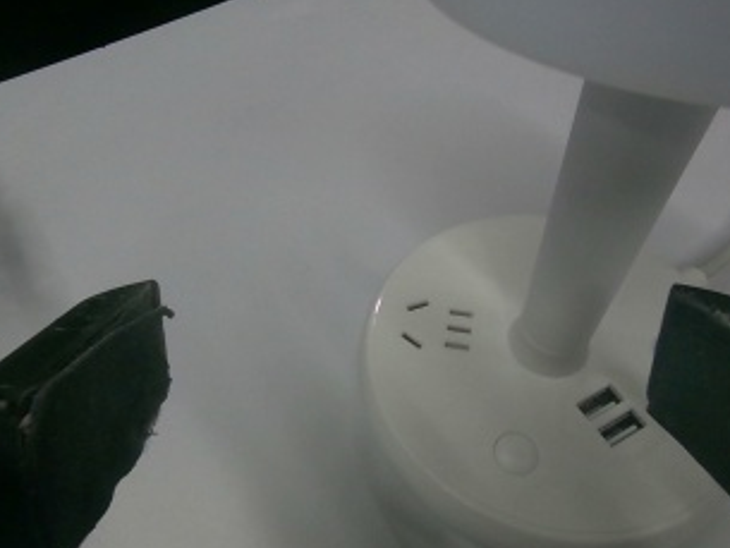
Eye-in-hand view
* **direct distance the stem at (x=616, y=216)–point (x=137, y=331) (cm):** 9.4
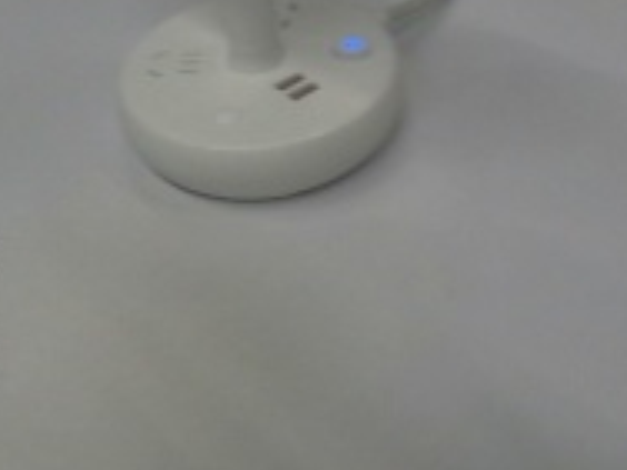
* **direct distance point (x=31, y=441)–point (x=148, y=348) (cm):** 4.6
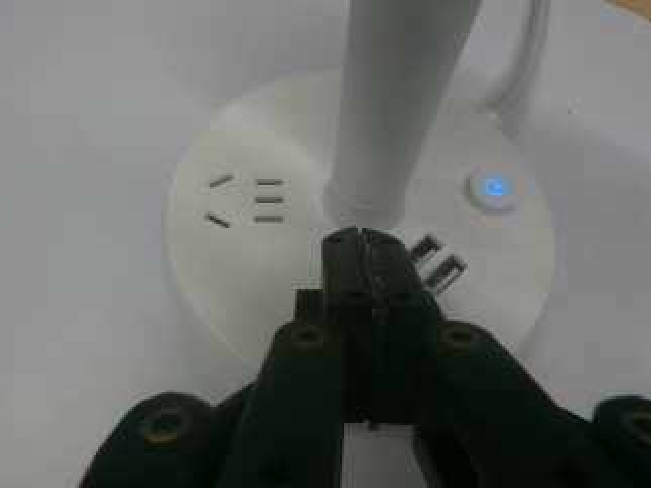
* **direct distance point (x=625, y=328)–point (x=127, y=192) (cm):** 18.2
